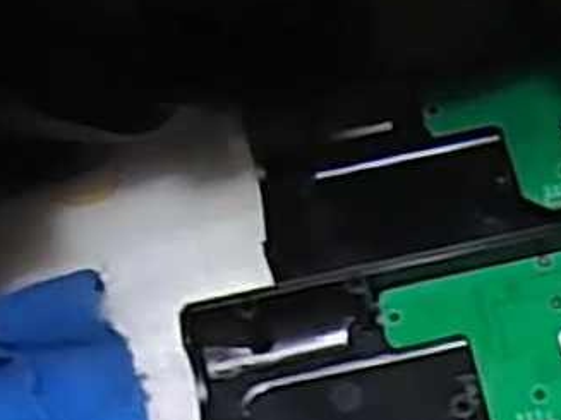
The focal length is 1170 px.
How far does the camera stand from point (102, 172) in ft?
1.267

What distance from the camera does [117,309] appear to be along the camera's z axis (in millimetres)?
347

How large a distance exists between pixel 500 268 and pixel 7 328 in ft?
0.458

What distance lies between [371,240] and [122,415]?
86mm

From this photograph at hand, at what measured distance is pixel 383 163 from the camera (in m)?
0.357

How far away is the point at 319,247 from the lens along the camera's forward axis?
0.344m

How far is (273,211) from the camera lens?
1.160ft

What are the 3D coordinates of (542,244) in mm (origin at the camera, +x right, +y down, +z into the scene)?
(75, 10, 328)

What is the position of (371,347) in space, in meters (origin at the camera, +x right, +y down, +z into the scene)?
(0.025, 0.038, 0.325)

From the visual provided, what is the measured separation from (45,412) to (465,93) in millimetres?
156

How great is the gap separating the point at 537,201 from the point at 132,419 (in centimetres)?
13.0

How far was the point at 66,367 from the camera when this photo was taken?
338mm

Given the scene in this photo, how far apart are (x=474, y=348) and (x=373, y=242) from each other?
49mm

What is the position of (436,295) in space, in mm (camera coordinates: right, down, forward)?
(43, 24, 324)

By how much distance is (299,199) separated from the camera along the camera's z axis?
35.4 cm

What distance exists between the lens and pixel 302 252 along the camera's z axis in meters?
0.343

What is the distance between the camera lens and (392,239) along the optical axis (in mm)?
343
